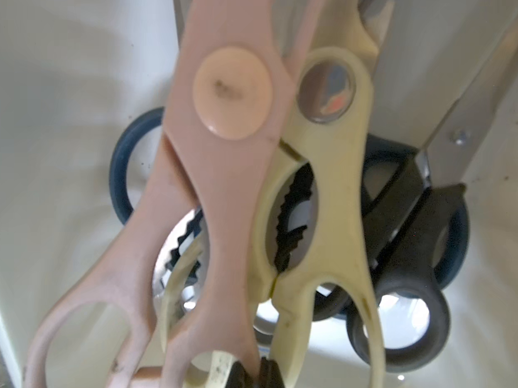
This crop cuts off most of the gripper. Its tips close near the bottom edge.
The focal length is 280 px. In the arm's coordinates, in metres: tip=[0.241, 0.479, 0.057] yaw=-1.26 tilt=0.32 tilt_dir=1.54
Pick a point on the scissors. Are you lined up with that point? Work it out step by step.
Scissors: at (216, 143)
Spot straight below the gripper: (277, 292)
Gap right in the picture ≈ -0.006 m
Gap up in the picture ≈ 0.072 m
Picture right, in the arm's axes = (cos(yaw), sin(yaw)) = (cos(-1.26), sin(-1.26)) = (0.306, -0.952)
Picture up, in the arm's axes = (-sin(yaw), cos(yaw)) = (0.952, 0.306)
Move = gap right * picture right + gap up * picture up = -0.006 * (0.306, -0.952) + 0.072 * (0.952, 0.306) = (0.067, 0.028) m
New position = tip + move = (0.241, 0.479) + (0.067, 0.028) = (0.308, 0.507) m
Length of the move = sqrt(0.067^2 + 0.028^2) = 0.073 m
Lined up (within 0.02 m)? 0.073 >= 0.02, so no
